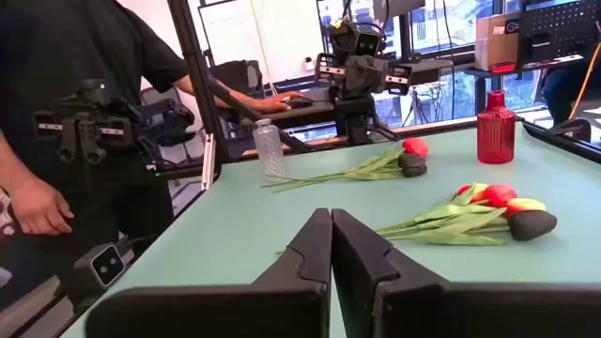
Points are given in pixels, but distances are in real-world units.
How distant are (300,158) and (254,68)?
1904 mm

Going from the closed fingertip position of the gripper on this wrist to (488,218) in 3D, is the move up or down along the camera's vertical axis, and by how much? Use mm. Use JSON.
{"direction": "down", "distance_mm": 40}

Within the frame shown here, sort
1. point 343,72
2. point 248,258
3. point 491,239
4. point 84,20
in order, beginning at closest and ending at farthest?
point 491,239 → point 248,258 → point 343,72 → point 84,20

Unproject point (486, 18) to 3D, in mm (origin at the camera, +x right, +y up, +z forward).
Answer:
(1257, 1054, 2100)

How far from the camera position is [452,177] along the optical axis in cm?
53.5

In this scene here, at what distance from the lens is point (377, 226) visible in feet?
1.431

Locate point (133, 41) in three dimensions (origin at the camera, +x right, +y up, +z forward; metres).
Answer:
(-0.465, 0.345, 0.813)

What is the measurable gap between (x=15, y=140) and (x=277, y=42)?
9.468ft

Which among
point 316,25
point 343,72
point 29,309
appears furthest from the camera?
point 316,25

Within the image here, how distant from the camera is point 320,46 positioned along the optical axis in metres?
3.194

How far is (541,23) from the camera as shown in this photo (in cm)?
192.9

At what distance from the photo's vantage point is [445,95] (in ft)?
9.473

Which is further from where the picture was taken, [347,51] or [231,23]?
[231,23]

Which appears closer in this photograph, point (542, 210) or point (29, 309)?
point (542, 210)

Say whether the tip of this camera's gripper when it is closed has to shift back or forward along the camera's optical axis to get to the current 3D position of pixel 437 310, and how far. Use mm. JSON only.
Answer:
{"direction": "back", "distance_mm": 70}

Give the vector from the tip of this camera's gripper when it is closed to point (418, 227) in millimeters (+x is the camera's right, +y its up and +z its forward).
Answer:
(136, -58, 289)

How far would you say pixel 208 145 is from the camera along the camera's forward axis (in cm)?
76.7

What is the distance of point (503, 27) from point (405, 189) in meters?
2.160

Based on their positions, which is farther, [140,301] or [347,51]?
[347,51]

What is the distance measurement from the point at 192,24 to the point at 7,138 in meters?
0.452

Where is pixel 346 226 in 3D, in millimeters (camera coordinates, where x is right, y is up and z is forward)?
(11, -17, 88)

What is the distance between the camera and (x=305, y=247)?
7.4cm

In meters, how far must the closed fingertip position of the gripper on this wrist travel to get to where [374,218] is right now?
0.367

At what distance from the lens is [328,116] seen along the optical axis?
1.126 meters

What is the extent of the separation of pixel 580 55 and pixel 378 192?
92.39 inches

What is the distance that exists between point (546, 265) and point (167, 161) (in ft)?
2.964

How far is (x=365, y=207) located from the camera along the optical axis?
496 mm
